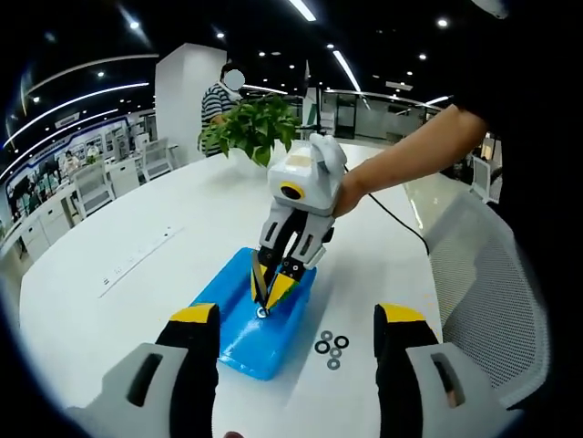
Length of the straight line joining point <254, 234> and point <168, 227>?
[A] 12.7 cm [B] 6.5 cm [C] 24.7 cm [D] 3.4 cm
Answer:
C
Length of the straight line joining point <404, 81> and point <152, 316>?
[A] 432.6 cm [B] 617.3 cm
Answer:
B
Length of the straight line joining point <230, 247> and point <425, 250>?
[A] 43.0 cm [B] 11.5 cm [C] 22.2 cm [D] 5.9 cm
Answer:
A
